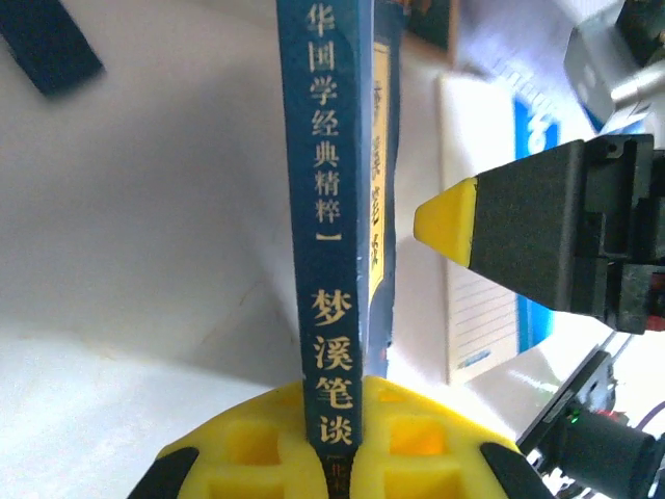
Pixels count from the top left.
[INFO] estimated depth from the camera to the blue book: 55 millimetres
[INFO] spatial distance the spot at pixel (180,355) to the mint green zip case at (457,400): not found
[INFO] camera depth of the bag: no bag in view
